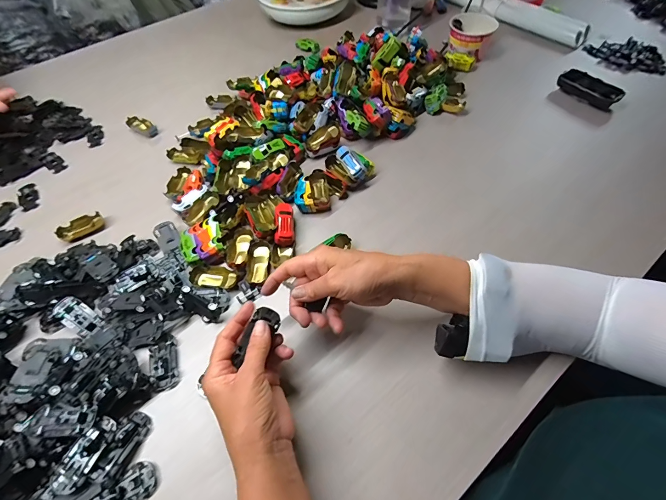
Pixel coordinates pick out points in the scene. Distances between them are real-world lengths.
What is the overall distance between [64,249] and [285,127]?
39.7 centimetres

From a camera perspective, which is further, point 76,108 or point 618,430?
point 76,108

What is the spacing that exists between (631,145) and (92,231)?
3.055 feet

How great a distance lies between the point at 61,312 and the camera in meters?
0.415

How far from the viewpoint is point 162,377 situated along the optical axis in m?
0.369

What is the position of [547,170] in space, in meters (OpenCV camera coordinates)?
(0.474, -0.176, 0.714)

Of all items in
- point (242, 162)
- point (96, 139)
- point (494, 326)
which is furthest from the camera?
point (96, 139)

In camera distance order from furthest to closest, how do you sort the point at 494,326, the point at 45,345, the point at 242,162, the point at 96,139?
the point at 96,139 > the point at 242,162 > the point at 45,345 > the point at 494,326

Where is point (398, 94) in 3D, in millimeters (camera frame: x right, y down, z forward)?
(124, -294, 612)

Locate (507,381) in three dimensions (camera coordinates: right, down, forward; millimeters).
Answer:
(196, 147, 362)

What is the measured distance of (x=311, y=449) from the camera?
330 mm

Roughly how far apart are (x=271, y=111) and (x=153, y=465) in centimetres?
53.4

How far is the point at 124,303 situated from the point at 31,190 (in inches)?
13.77

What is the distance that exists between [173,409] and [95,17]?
7.157ft

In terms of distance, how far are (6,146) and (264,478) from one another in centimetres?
75.9

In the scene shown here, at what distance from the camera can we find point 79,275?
0.446 metres

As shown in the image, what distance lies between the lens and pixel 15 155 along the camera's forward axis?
0.602 meters

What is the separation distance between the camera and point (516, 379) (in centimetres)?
36.0

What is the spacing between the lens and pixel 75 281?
16.94 inches

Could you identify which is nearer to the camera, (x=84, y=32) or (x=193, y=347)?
(x=193, y=347)

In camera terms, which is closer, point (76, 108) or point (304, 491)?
point (304, 491)

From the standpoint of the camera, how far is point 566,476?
0.207 m

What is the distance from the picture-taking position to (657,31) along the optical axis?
2.036ft
